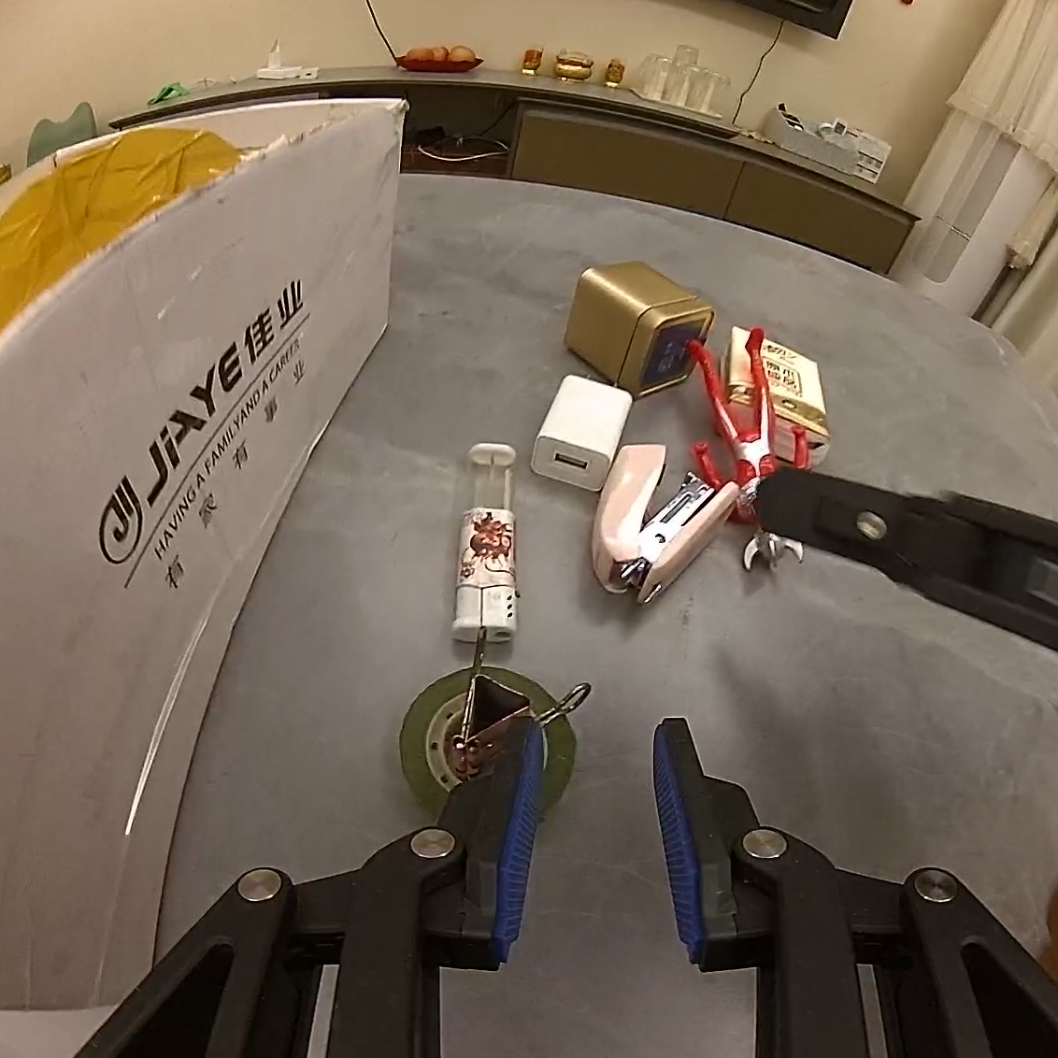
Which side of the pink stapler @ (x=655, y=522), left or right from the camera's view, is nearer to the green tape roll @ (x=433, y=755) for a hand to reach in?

Left.

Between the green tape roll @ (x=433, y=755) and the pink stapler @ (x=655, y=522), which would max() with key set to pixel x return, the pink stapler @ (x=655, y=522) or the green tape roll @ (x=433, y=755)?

The pink stapler.

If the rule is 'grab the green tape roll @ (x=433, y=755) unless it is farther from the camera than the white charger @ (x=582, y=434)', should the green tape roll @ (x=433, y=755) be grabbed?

Yes.

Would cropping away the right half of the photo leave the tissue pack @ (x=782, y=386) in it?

No.

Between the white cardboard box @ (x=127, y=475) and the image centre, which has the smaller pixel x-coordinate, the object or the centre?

The object.

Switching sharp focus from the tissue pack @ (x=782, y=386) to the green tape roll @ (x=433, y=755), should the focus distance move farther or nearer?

Nearer.

